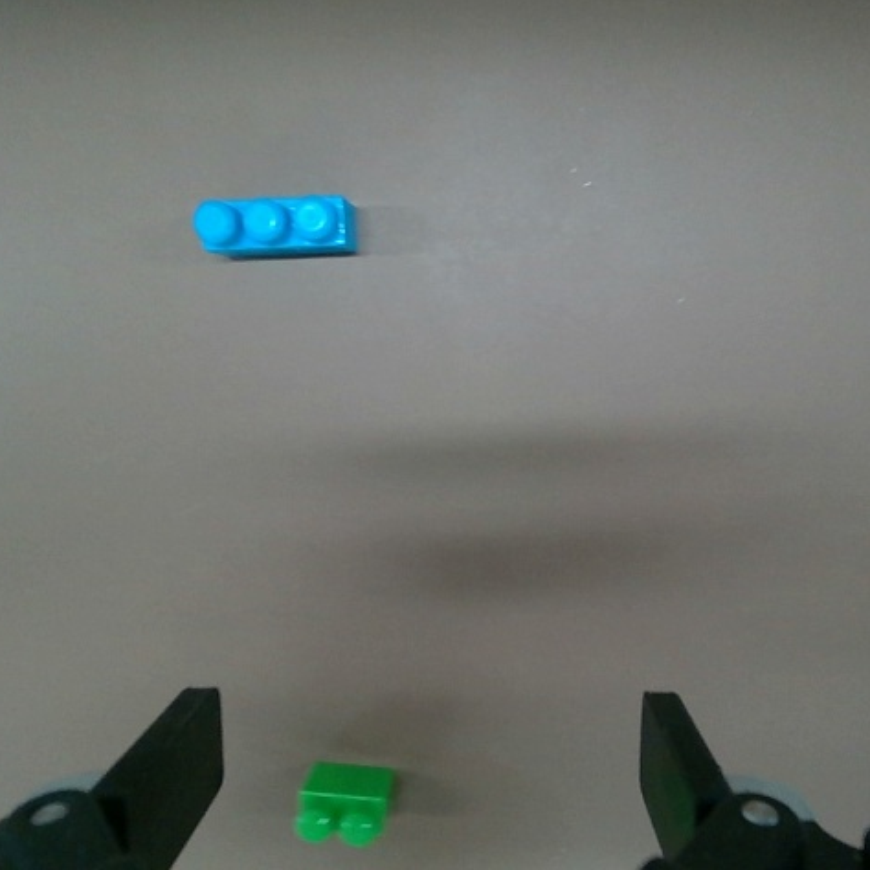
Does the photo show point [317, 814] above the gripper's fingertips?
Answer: no
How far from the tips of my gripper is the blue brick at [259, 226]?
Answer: roughly 35.9 cm
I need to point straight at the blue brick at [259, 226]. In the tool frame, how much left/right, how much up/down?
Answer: left by 12.6 cm; up by 16.8 cm
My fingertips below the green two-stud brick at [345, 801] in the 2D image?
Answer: no
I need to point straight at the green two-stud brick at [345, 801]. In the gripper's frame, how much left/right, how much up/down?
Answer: left by 8.8 cm; down by 23.4 cm
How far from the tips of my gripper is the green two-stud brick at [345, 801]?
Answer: roughly 41.6 cm
